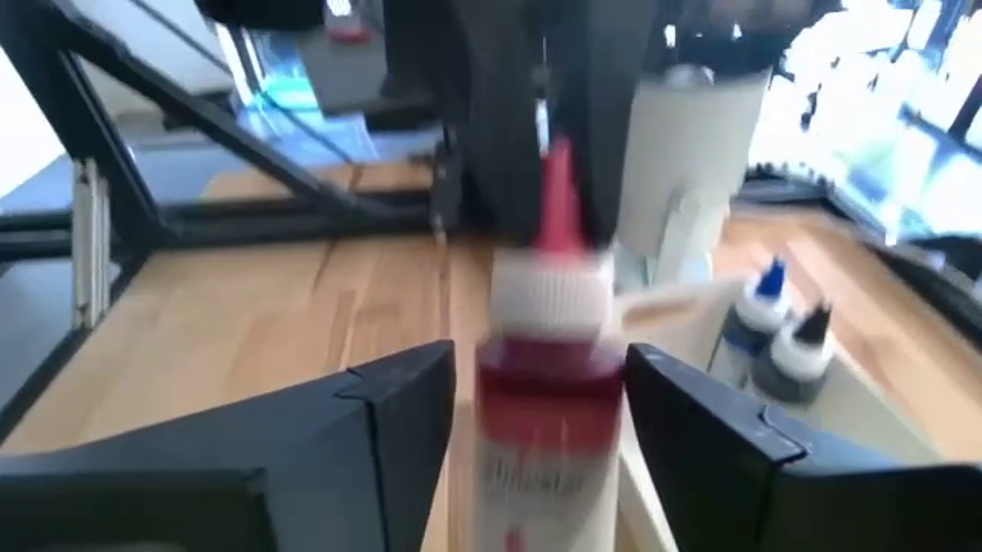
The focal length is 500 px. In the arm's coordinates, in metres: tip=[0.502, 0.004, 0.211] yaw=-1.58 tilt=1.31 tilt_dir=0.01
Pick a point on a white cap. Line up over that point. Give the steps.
White cap: at (548, 292)
Where the gripper would land: (548, 361)
Error right in the picture ≈ 0.001 m
Error up in the picture ≈ 0.004 m
Picture right, in the arm's axes = (cos(yaw), sin(yaw)) = (cos(-1.58), sin(-1.58)) = (-0.009, -1.000)
Picture up, in the arm's axes = (-sin(yaw), cos(yaw)) = (1.000, -0.009)
Move = error right × picture right + error up × picture up = 0.001 × (-0.009, -1.000) + 0.004 × (1.000, -0.009) = (0.004, -0.001) m
New position = tip + move = (0.502, 0.004) + (0.004, -0.001) = (0.506, 0.003) m
Distance to move = √(0.004² + (-0.001)²) = 0.004 m
Lined up before the move (within 0.02 m)? 0.004 < 0.02, so yes
